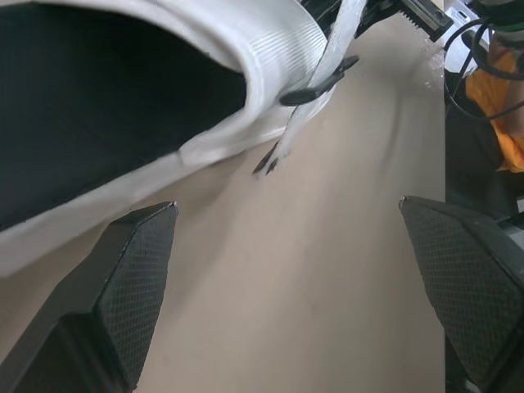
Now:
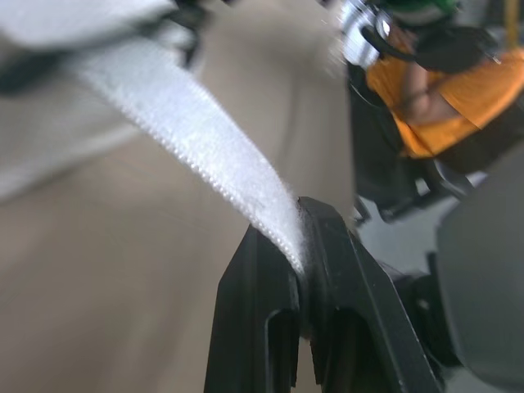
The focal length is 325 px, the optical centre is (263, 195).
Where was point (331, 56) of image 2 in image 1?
[431, 71]
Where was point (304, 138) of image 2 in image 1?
[405, 140]
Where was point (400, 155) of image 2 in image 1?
[499, 169]
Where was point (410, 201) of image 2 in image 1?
[507, 219]
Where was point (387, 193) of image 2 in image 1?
[480, 208]
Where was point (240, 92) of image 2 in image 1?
[358, 102]
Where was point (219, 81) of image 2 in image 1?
[343, 94]
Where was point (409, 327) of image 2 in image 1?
on the gripper
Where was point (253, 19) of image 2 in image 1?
[367, 43]
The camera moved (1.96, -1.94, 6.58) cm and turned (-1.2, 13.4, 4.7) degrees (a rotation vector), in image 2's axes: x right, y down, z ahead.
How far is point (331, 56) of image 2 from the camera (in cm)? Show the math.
Same point in image 1: (431, 71)
Lens distortion: small
Corrected for the turn = (431, 71) rotated by (1.2, -13.4, -4.7) degrees = (335, 64)
Shift in y = 64 - 56 = 8 px, too small to triangulate
Estimated depth ≈ 28.8 cm
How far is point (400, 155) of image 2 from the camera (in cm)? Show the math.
Same point in image 1: (499, 169)
Lens distortion: small
Corrected for the turn = (499, 169) rotated by (1.2, -13.4, -4.7) degrees = (396, 152)
Shift in x = 396 - 400 = -4 px, too small to triangulate
Estimated depth ≈ 99.4 cm
